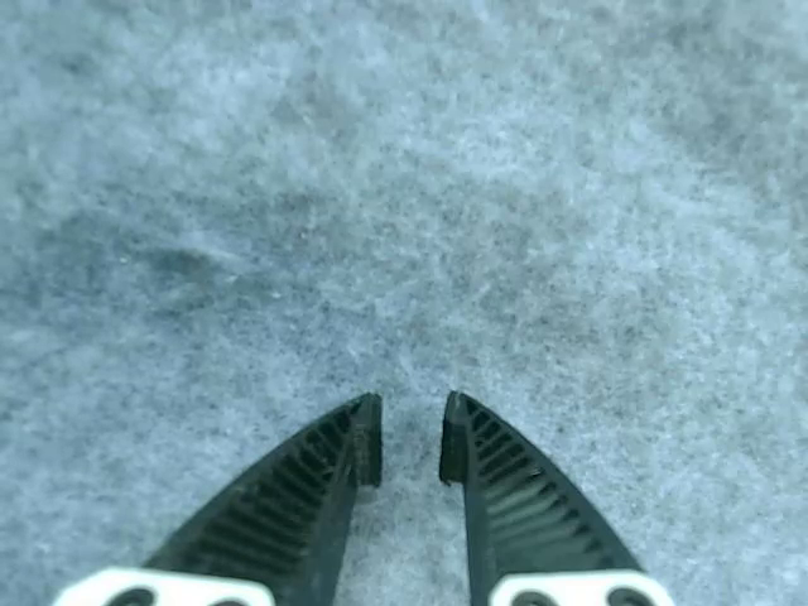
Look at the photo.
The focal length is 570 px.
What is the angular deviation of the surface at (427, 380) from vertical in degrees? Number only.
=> 90
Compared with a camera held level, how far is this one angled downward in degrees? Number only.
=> 81
